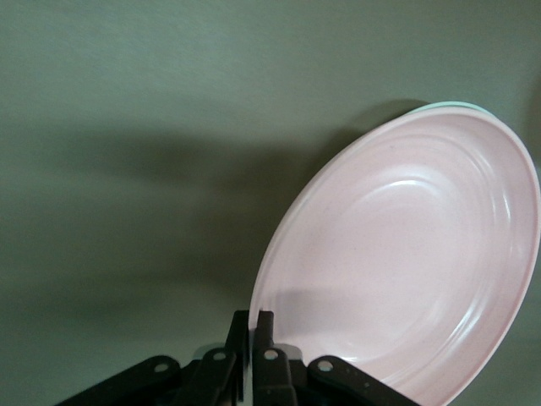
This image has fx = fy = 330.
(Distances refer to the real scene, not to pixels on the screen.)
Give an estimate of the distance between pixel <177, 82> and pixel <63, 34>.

6.4 cm.

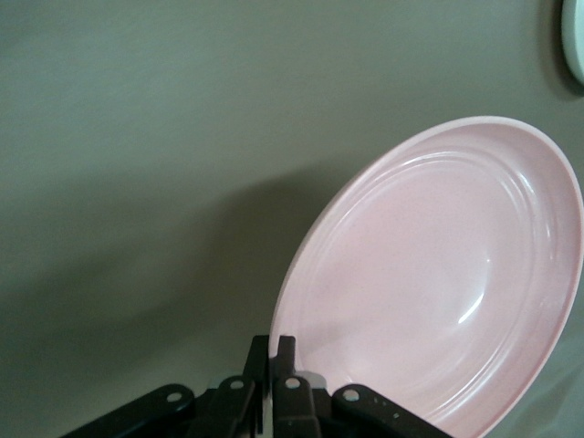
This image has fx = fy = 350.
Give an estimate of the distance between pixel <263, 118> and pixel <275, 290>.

14.5 cm.

